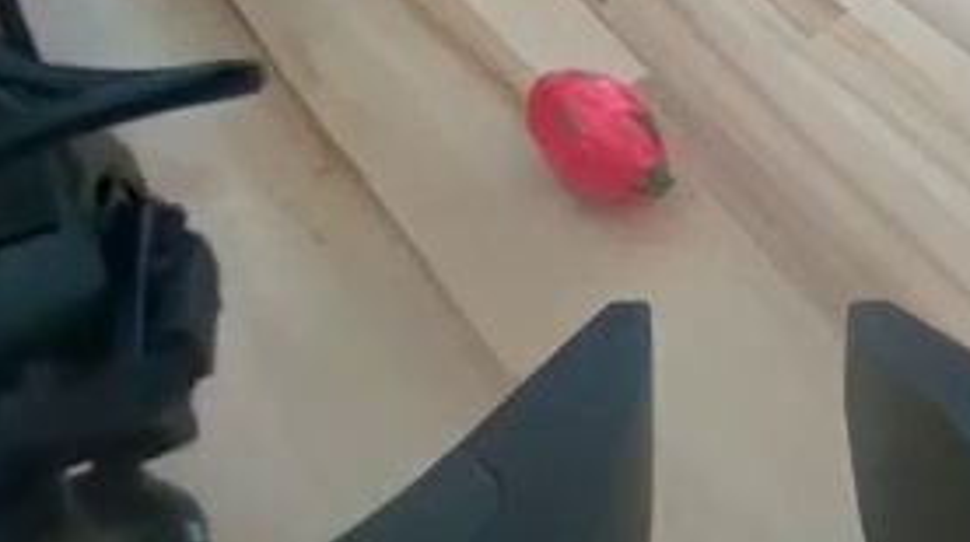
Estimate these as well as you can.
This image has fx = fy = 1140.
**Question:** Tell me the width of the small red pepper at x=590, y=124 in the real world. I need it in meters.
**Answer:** 0.047m.

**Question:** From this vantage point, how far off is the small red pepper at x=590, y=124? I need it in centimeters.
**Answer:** 46.2cm.

